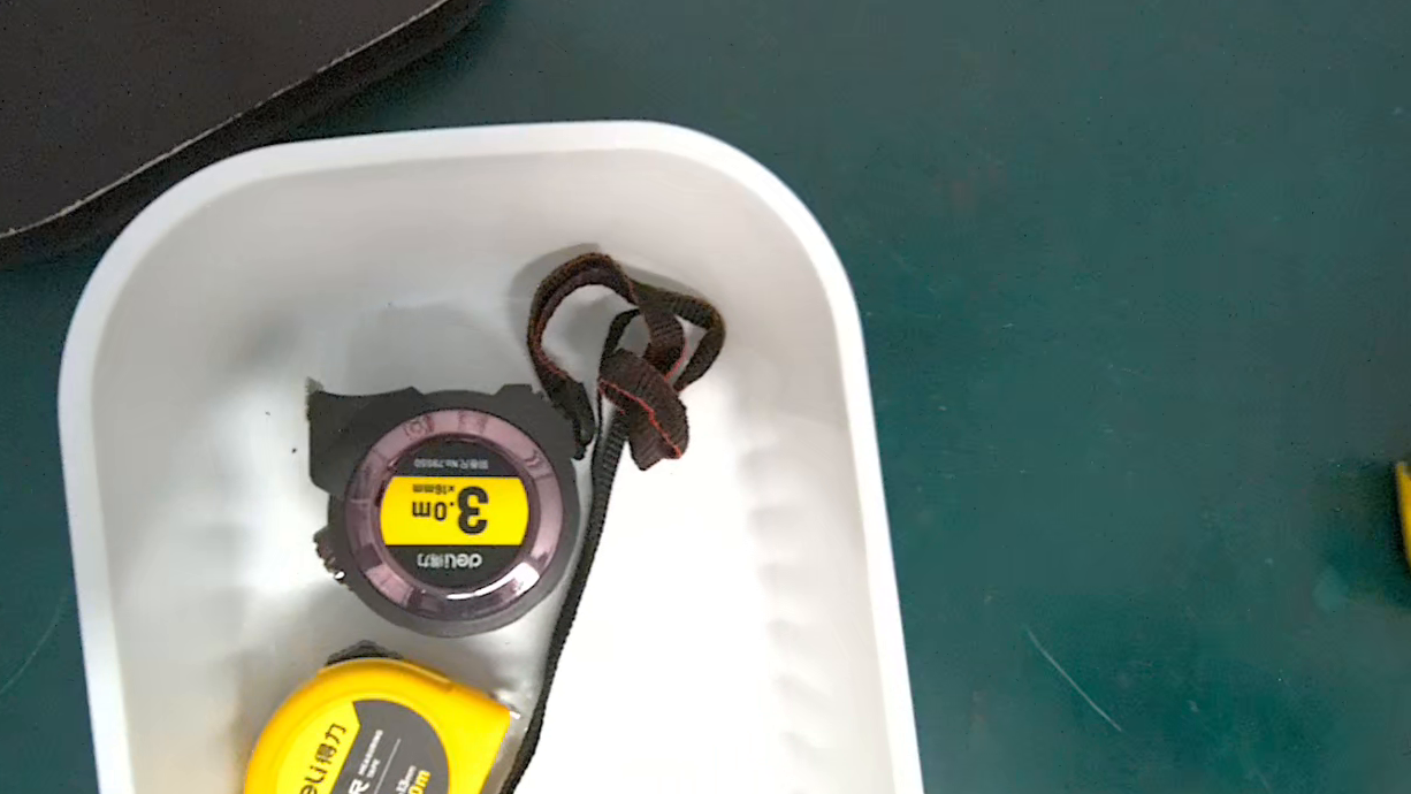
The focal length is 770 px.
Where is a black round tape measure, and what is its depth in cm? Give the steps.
Location: (444, 471)
Edge pixels: (328, 514), (578, 508)
Size in pixels = sqrt((578 - 328)**2 + (514 - 508)**2) = 250 px
Real size ~ 5.8 cm
Depth = focal length * real size / size in pixels = 770 * 5.8 / 250 = 17.9 cm
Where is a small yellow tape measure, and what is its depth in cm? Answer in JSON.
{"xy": [375, 749], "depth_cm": 18.8}
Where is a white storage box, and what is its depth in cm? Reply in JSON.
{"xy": [344, 260], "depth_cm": 19.5}
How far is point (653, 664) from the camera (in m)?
0.225
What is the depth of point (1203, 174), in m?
0.261
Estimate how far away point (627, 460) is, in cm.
22.5
